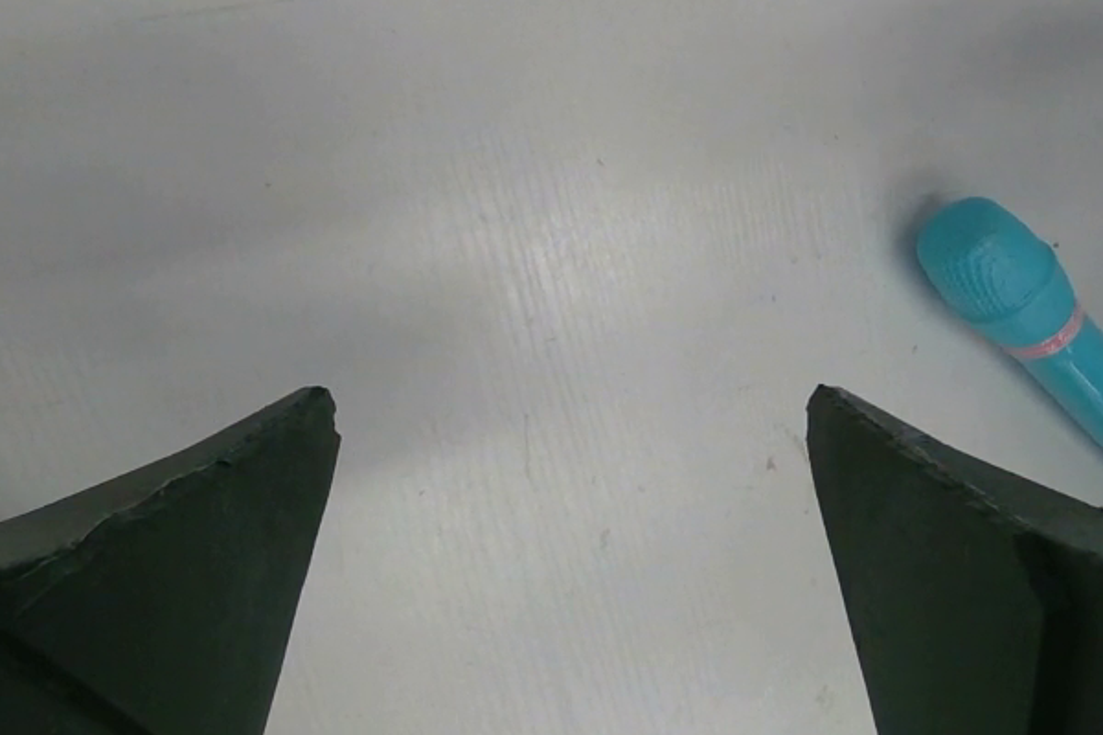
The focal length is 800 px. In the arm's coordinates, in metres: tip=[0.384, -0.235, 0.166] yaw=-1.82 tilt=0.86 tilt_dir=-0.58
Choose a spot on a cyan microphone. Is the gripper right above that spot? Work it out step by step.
Cyan microphone: pixel (993, 271)
Where the gripper would land: (439, 330)
Gap right in the picture ≈ 0.208 m
Gap up in the picture ≈ 0.020 m
Picture right, in the arm's axes = (cos(yaw), sin(yaw)) = (cos(-1.82), sin(-1.82)) = (-0.247, -0.969)
Picture up, in the arm's axes = (-sin(yaw), cos(yaw)) = (0.969, -0.247)
Move = gap right * picture right + gap up * picture up = 0.208 * (-0.247, -0.969) + 0.020 * (0.969, -0.247) = (-0.032, -0.206) m
New position = tip + move = (0.384, -0.235) + (-0.032, -0.206) = (0.352, -0.441) m
Distance to move = sqrt((-0.032)^2 + (-0.206)^2) = 0.208 m
Lined up (within 0.02 m)? 0.208 >= 0.02, so no
